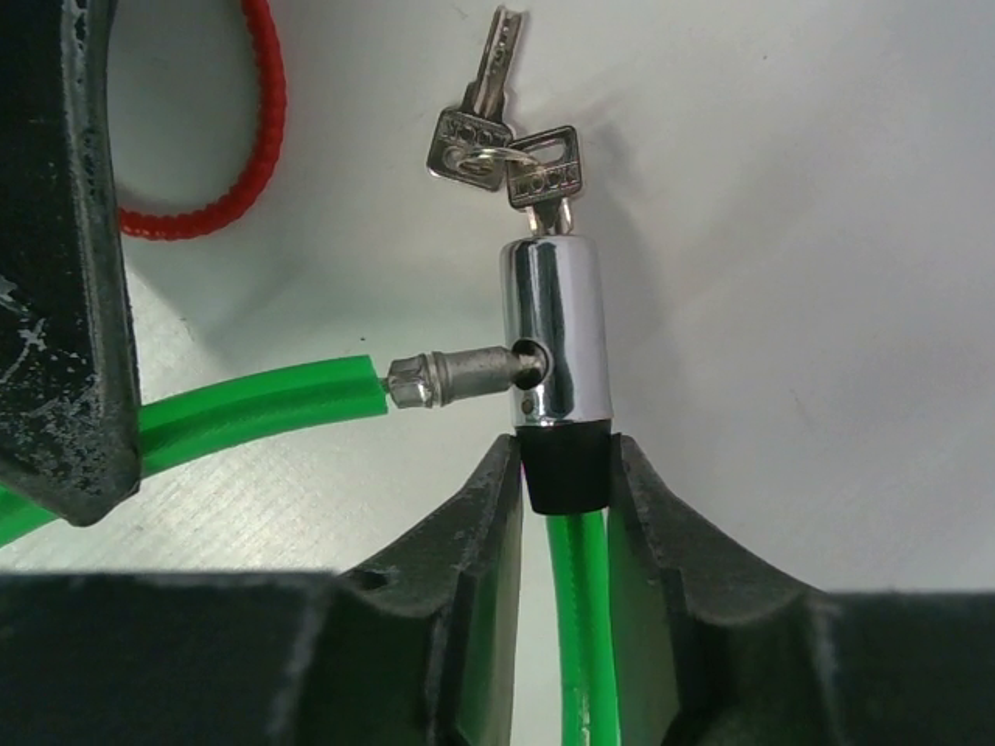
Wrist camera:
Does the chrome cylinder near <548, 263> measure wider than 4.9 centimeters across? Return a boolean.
False
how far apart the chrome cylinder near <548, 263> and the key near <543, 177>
Around 2.7 centimeters
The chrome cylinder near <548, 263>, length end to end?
Around 3.9 centimeters
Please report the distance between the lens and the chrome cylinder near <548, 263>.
Around 14.1 centimeters
